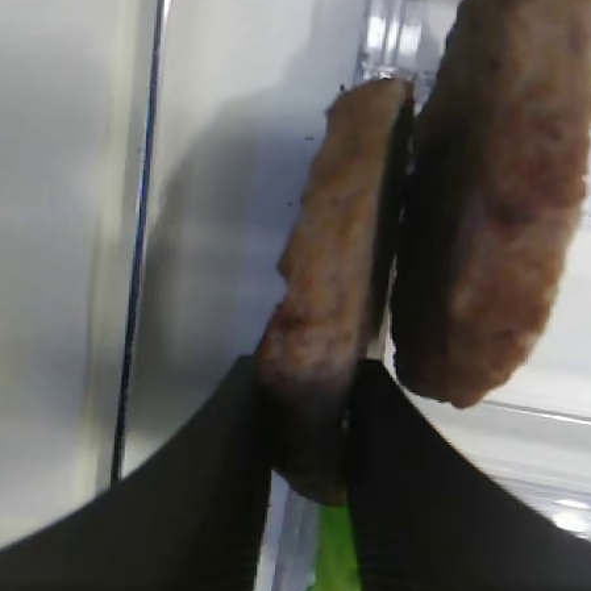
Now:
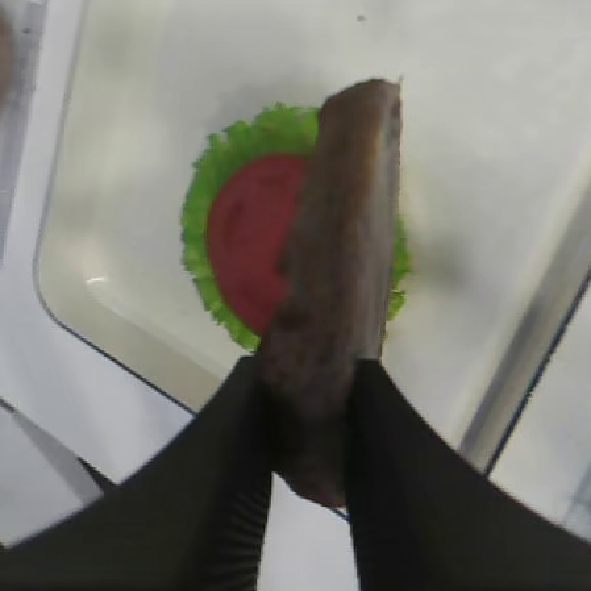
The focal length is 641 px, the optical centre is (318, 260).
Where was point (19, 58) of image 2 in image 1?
out of view
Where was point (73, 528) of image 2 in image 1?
on the gripper
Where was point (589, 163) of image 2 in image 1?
[115, 136]
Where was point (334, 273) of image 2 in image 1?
moved
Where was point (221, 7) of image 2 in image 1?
out of view
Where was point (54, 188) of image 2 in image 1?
out of view
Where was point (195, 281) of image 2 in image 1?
out of view
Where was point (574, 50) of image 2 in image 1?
out of view
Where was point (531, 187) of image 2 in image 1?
[60, 183]
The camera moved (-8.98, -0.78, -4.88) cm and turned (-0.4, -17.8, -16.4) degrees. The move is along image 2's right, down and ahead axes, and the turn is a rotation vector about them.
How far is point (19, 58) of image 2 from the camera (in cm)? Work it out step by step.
In image 1: out of view, so can't triangulate
Estimated depth ~ 36.3 cm
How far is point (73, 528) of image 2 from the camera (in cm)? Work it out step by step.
In image 1: it moves with the camera, so can't triangulate
Estimated depth ~ 6.4 cm
